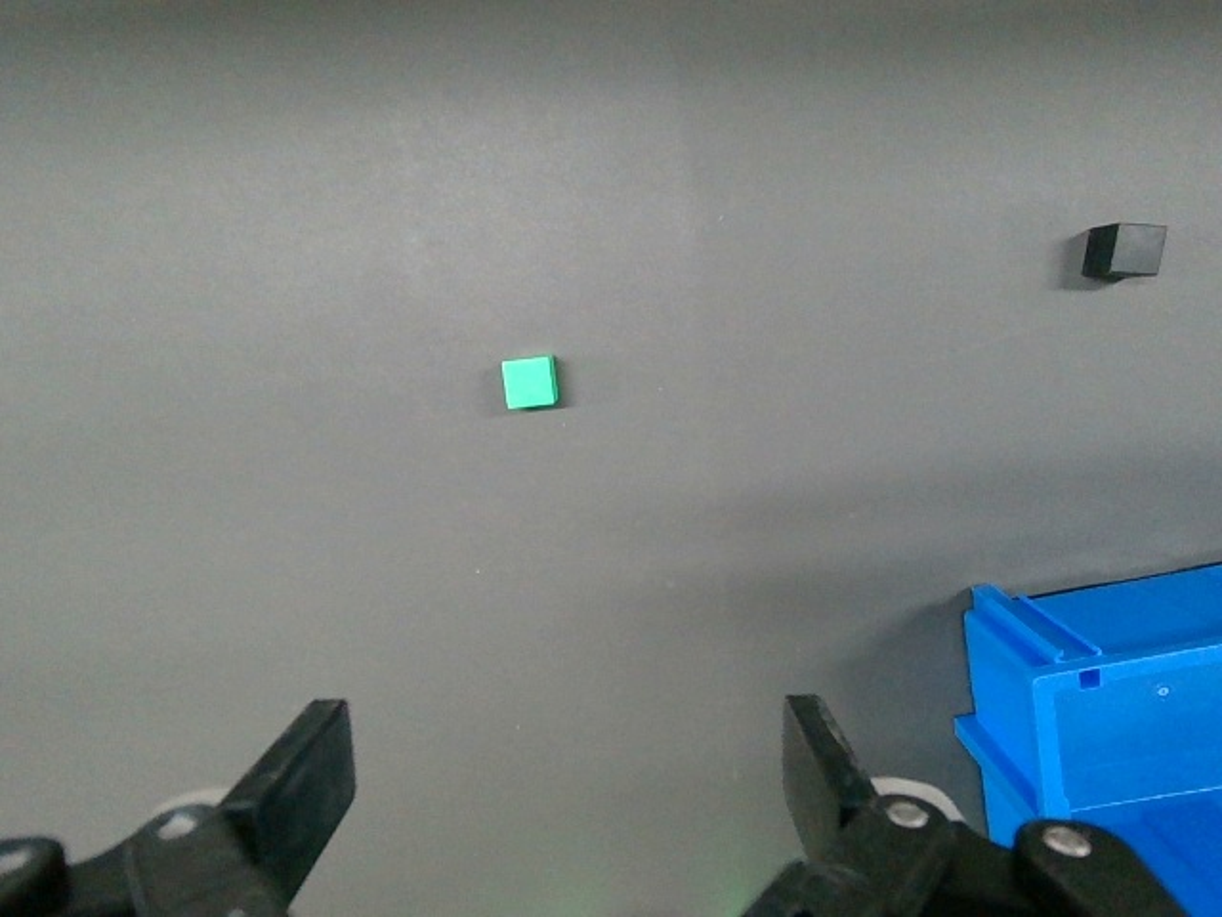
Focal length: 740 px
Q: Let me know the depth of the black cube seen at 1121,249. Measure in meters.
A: 0.520 m
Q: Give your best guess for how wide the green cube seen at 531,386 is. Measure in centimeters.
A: 4.0 cm
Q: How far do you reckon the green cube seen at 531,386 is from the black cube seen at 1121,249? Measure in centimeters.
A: 43.3 cm
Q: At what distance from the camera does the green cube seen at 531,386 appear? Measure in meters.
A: 0.551 m
